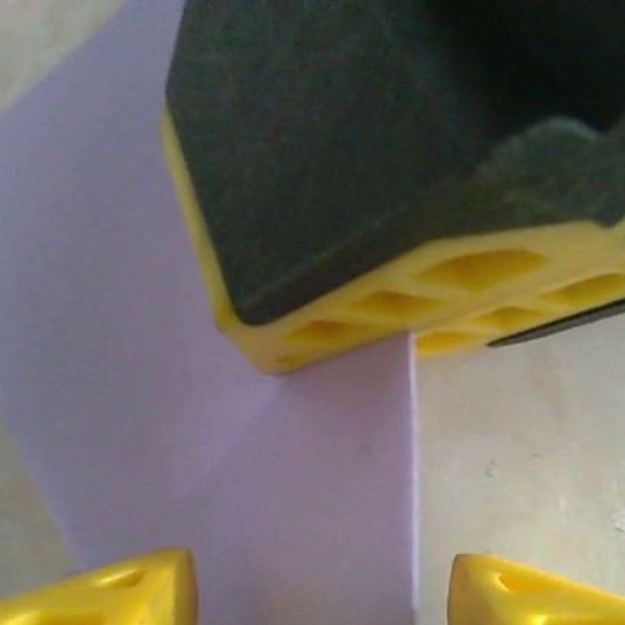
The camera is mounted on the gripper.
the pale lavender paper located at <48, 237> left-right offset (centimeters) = 6.5 left
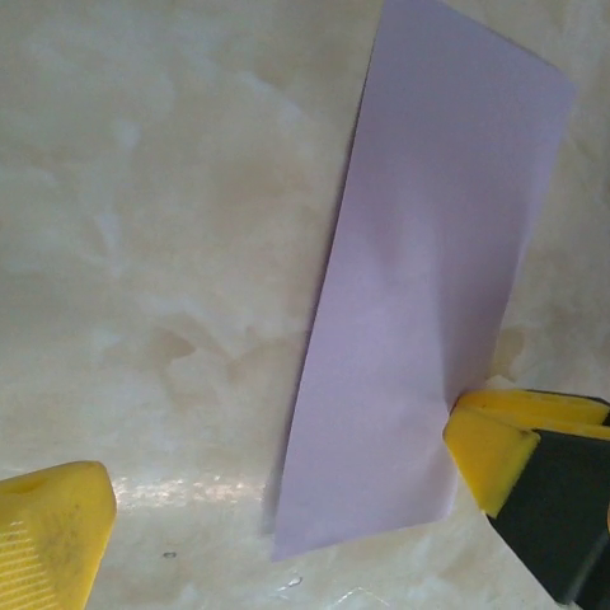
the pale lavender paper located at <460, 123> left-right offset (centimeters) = 3.6 right
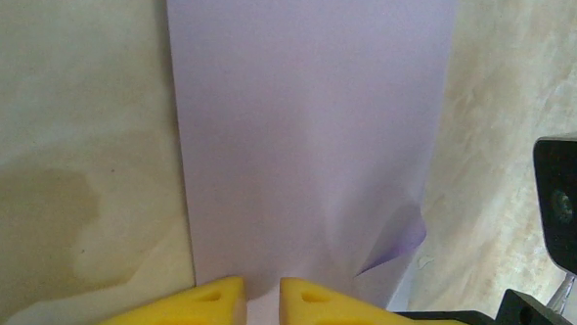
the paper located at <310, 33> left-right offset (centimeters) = 1.1 right
